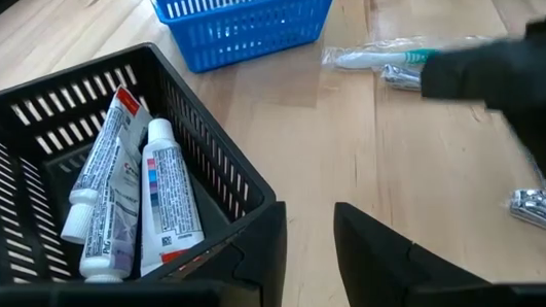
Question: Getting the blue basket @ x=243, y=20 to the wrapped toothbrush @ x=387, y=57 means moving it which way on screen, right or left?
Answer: Right.

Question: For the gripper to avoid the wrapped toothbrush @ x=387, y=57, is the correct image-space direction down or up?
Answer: Down.

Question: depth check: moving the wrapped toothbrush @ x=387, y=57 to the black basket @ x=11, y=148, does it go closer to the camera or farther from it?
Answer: Closer.

